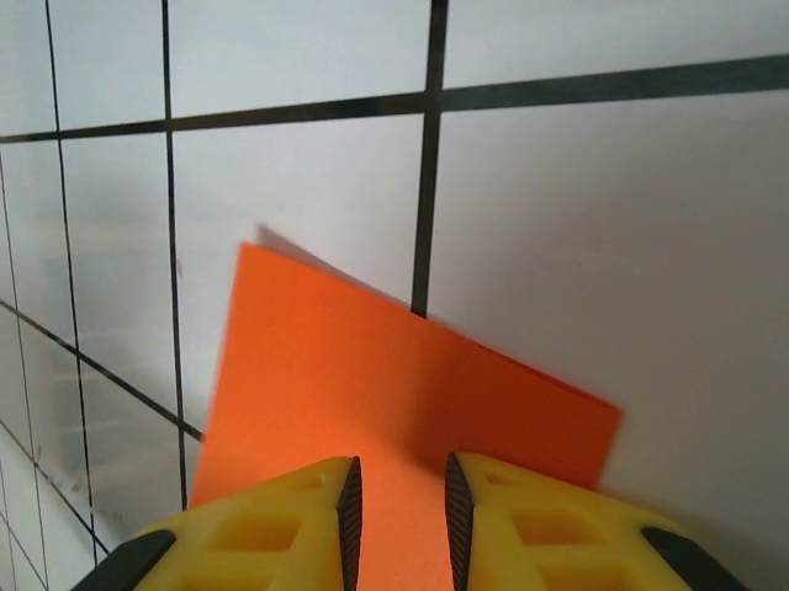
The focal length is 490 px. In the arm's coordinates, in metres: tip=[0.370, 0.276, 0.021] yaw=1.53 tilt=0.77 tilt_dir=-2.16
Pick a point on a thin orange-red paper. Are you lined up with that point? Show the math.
Thin orange-red paper: at (333, 369)
Where the gripper would land if lowered straight down: (427, 467)
Error right in the image ≈ -0.026 m
Error up in the image ≈ 0.017 m
Image right, in the arm's axes = (cos(yaw), sin(yaw)) = (cos(1.53), sin(1.53)) = (0.041, 0.999)
Image up, in the arm's axes = (-sin(yaw), cos(yaw)) = (-0.999, 0.041)
Move = error right * image right + error up * image up = -0.026 * (0.041, 0.999) + 0.017 * (-0.999, 0.041) = (-0.018, -0.025) m
Goal = tip + move = (0.370, 0.276) + (-0.018, -0.025) = (0.352, 0.251) m
Length of the move = sqrt((-0.018)^2 + (-0.025)^2) = 0.031 m
Lined up (within 0.02 m)? 0.031 >= 0.02, so no
